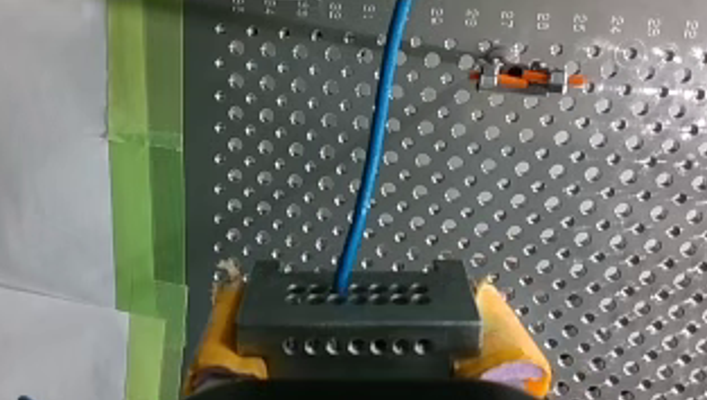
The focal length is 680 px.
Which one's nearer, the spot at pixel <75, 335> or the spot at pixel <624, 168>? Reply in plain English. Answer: Pretty sure it's the spot at pixel <624, 168>.
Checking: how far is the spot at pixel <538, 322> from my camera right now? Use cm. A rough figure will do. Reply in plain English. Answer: I'd say 43 centimeters.
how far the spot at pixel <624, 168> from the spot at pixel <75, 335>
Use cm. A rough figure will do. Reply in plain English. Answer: My estimate is 38 centimeters.
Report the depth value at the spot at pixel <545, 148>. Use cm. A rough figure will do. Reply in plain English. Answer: Roughly 41 centimeters from the viewpoint.
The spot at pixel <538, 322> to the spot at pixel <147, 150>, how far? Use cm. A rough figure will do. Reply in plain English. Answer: Looks like 27 centimeters.
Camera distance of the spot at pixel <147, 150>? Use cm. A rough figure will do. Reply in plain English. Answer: It's roughly 44 centimeters from the lens.
